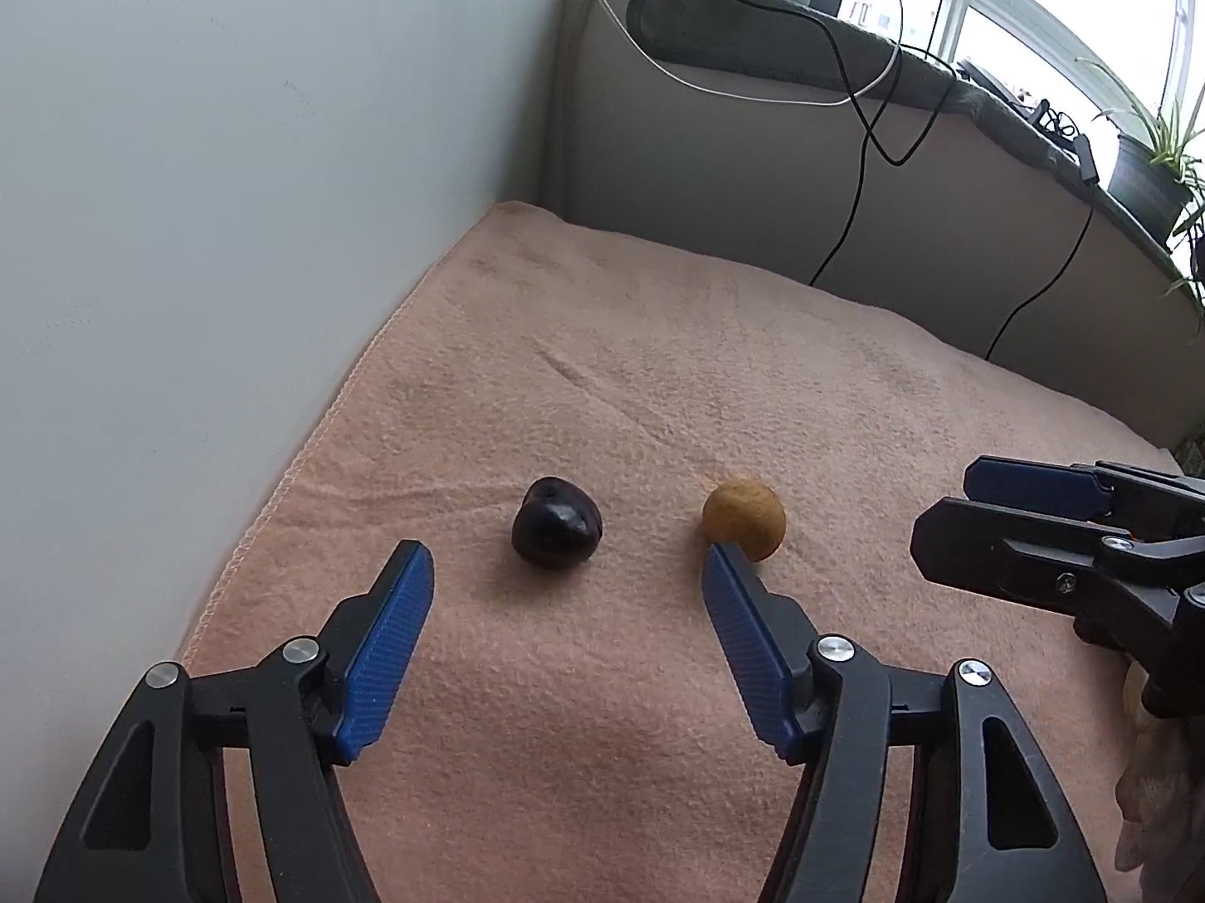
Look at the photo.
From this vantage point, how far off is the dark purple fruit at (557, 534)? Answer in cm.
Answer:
14.0 cm from the camera.
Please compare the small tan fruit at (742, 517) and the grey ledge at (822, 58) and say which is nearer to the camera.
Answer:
The small tan fruit is closest.
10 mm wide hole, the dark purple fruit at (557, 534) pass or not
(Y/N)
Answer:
N.
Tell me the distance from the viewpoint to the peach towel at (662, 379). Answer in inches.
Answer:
Roughly 8.5 in from the viewpoint.
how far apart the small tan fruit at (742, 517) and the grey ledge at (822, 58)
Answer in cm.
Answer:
It's about 38.1 cm.
